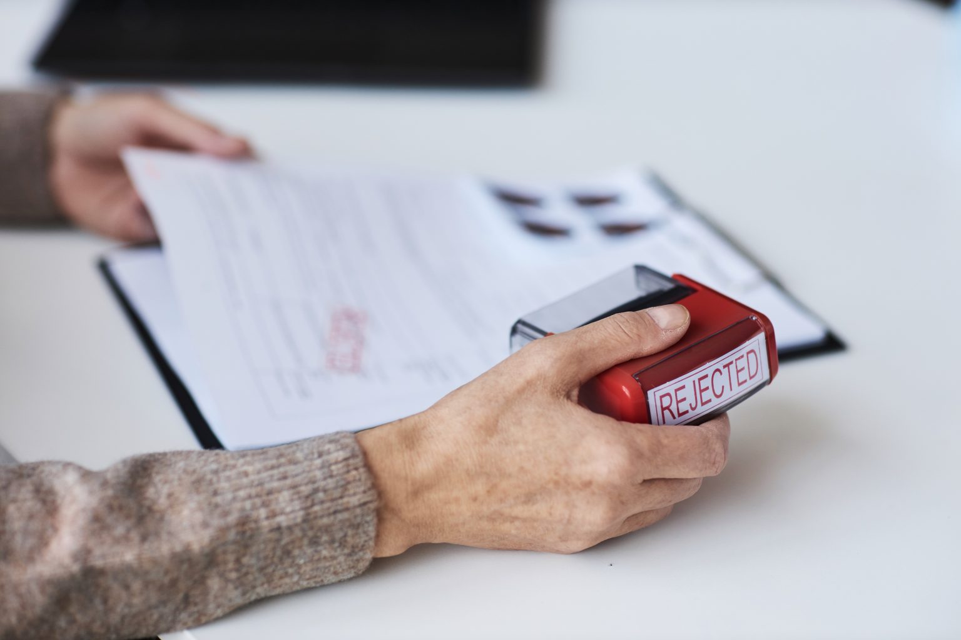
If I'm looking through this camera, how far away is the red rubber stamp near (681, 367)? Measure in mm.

About 456mm

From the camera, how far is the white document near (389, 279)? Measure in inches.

About 24.2in

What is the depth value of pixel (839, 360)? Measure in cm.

About 56.4cm

